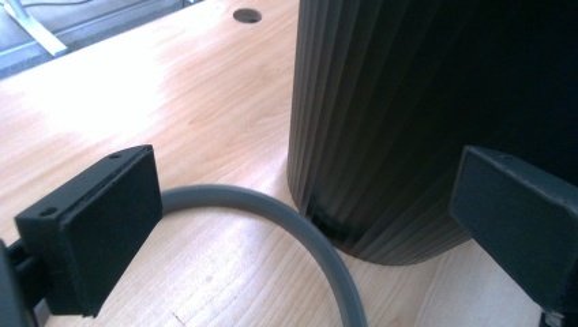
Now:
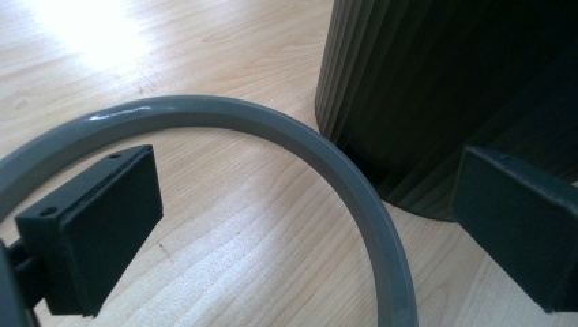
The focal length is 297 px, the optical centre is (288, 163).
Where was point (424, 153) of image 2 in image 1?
[366, 228]
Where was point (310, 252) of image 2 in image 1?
[291, 306]
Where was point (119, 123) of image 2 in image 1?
hidden
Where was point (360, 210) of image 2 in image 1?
[327, 268]
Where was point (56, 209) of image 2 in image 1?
on the gripper
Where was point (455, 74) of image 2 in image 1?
[373, 189]
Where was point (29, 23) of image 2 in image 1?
[41, 127]
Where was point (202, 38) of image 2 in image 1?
[188, 121]
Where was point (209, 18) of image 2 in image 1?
[192, 99]
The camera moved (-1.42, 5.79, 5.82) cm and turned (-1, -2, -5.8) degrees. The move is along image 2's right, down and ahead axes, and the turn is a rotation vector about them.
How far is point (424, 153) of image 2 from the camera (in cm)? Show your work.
In image 1: (366, 228)
Lens distortion: small
Without the rotation = (366, 228) rotated by (1, 2, 5.8) degrees = (370, 231)
Shift in y = 231 − 153 = 78 px
Pixels from centre = 231 − 163 = 68 px
Depth = (focal length × move down − pixels from centre × move ahead) / shift = (297 × 5.79 − 68 × 5.82) / 78 = (1719.63 − 395.76) / 78 = 1323.87 / 78 = 17.0 cm
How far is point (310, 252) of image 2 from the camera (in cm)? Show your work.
In image 1: (291, 306)
Lens distortion: small
Without the rotation = (291, 306) rotated by (1, 2, 5.8) degrees = (287, 300)
Shift in y = 300 − 252 = 48 px
Pixels from centre = 300 − 163 = 137 px
Depth = (focal length × move down − pixels from centre × move ahead) / shift = (297 × 5.79 − 137 × 5.82) / 48 = (1719.63 − 797.34) / 48 = 922.29 / 48 = 19.2 cm
